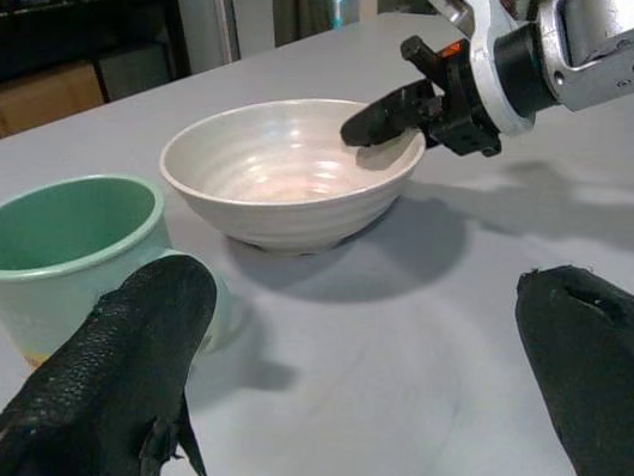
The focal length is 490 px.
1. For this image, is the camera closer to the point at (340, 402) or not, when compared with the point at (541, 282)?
no
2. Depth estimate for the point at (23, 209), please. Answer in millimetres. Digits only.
233
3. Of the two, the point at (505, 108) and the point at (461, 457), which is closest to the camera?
point at (461, 457)
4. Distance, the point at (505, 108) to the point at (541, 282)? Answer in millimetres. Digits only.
189
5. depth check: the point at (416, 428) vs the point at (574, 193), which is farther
point at (574, 193)
